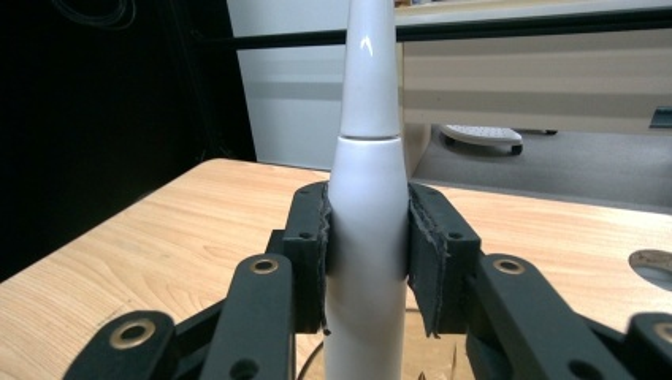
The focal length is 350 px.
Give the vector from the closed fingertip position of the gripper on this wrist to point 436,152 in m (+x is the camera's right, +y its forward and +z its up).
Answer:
(0.546, 1.755, 0.216)

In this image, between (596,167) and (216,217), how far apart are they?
1798mm

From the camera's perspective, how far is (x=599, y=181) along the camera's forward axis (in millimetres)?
1479

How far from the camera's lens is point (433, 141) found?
6.540 feet

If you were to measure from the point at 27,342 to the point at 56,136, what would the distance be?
1.01 metres

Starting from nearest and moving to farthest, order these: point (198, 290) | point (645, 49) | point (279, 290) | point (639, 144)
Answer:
point (279, 290) → point (198, 290) → point (645, 49) → point (639, 144)

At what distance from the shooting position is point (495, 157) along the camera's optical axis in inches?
69.07

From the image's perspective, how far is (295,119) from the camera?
1540 mm

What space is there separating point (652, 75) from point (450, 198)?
1.08m

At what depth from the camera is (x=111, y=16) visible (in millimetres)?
1114

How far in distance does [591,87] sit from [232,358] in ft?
4.51

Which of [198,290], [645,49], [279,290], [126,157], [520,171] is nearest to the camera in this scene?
[279,290]

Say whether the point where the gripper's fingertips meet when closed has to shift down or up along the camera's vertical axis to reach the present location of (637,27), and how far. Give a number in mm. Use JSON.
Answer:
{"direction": "up", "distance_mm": 354}

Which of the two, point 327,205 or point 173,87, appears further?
point 173,87

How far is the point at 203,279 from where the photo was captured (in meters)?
0.30

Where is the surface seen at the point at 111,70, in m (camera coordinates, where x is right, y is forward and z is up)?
(-0.746, 1.143, 0.404)

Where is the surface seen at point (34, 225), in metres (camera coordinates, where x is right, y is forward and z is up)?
(-0.895, 1.017, -0.103)

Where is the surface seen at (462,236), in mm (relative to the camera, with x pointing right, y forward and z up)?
(28, 75, -10)

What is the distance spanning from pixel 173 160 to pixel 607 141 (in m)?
2.14

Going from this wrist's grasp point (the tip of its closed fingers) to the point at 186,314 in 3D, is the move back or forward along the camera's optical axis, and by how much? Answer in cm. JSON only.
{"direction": "forward", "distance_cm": 16.0}

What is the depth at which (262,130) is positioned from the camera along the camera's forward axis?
5.363 feet

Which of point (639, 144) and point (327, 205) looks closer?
point (327, 205)

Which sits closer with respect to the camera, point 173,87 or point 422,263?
point 422,263

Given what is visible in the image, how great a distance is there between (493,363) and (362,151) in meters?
0.06

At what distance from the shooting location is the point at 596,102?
1.10m

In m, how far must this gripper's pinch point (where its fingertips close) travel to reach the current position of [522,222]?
0.28

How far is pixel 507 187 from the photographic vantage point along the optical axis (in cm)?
150.1
